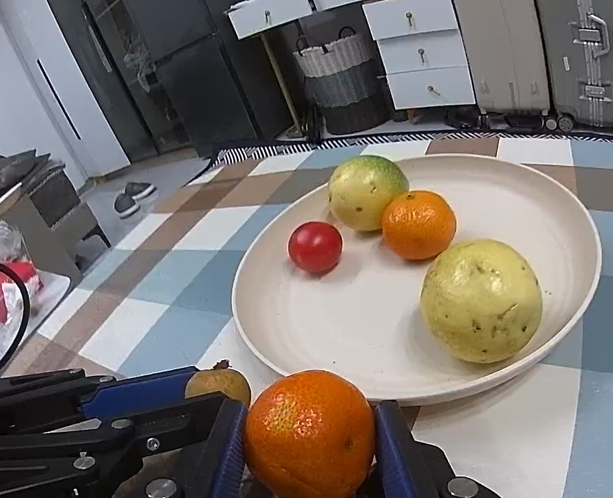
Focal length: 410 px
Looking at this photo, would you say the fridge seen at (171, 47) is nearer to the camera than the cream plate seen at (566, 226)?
no
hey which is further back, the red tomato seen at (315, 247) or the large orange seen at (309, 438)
red tomato
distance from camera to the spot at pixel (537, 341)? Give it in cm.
16.7
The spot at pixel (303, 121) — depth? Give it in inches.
96.4
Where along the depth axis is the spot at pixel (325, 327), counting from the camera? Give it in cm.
23.5
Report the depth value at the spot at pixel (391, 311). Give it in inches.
9.0
